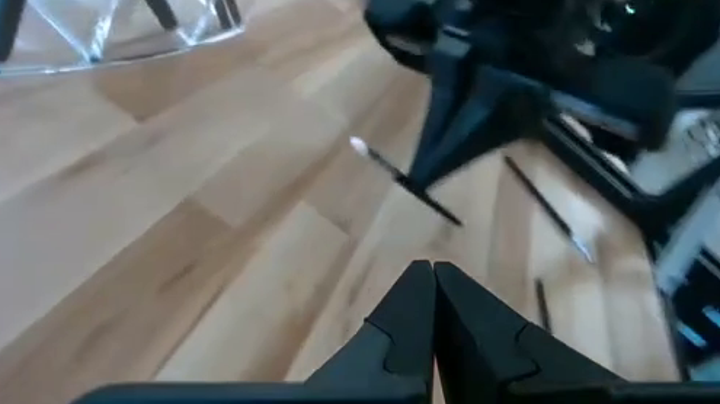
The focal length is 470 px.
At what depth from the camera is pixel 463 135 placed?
10.03 inches

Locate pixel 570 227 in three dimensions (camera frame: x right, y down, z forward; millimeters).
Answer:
(218, 26, 471)

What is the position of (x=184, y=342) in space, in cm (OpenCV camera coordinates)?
(-7.1, 5.7, 19.6)

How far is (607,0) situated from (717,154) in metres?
0.381

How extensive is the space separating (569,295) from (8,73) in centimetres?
40.0

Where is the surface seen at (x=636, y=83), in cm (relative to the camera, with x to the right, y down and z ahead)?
(12.6, -5.4, 20.5)

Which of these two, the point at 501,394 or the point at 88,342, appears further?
the point at 88,342

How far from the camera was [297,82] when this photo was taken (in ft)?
1.168

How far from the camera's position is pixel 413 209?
0.339m

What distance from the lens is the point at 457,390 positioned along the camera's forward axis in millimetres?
80

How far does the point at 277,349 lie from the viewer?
216mm

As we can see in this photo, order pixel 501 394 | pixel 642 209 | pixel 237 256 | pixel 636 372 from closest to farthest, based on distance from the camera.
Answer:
1. pixel 501 394
2. pixel 237 256
3. pixel 636 372
4. pixel 642 209

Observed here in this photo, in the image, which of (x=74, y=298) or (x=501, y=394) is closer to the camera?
(x=501, y=394)

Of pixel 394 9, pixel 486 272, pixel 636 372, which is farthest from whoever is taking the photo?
pixel 636 372

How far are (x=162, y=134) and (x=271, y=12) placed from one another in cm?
18.9

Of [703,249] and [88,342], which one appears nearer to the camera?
[88,342]

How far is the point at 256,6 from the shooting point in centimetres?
39.2

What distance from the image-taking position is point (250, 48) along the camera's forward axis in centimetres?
34.9

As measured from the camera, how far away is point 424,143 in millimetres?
267

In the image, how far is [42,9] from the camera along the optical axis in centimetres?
26.3

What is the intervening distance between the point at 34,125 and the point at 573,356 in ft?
0.789

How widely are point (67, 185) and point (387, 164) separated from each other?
20.6cm

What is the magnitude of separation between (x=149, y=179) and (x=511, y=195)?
318 millimetres
